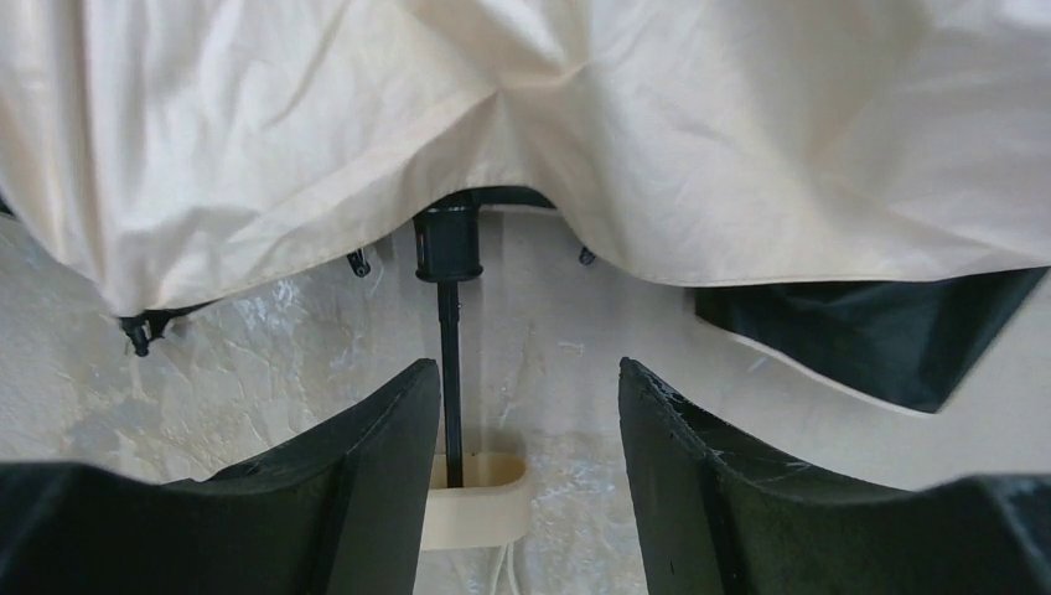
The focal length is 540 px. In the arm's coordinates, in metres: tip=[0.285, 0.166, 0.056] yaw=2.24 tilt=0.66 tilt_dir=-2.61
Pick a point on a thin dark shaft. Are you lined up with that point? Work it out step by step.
Thin dark shaft: at (446, 288)
Going straight down, the gripper lands at: (515, 354)
Error right in the image ~ -0.023 m
Error up in the image ~ 0.027 m
Image right, in the arm's axes = (cos(yaw), sin(yaw)) = (cos(2.24), sin(2.24)) = (-0.620, 0.784)
Image up, in the arm's axes = (-sin(yaw), cos(yaw)) = (-0.784, -0.620)
Move = error right * image right + error up * image up = -0.023 * (-0.620, 0.784) + 0.027 * (-0.784, -0.620) = (-0.007, -0.035) m
Target = tip + move = (0.285, 0.166) + (-0.007, -0.035) = (0.278, 0.131) m
Distance to move = sqrt((-0.007)**2 + (-0.035)**2) = 0.036 m
Lined up (within 0.02 m)? 0.036 >= 0.02, so no
